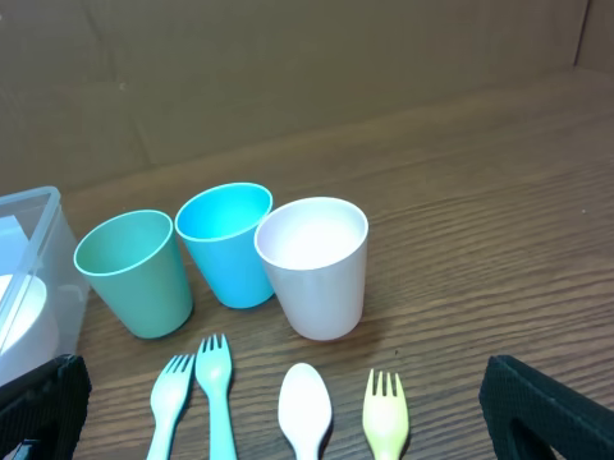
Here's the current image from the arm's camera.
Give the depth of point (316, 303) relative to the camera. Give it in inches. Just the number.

10.6

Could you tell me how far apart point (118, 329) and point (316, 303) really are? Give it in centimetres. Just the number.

18.7

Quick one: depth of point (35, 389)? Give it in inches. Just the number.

2.9

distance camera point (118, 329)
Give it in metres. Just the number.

0.344

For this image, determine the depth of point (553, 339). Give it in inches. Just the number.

11.1

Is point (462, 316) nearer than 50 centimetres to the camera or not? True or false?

True.

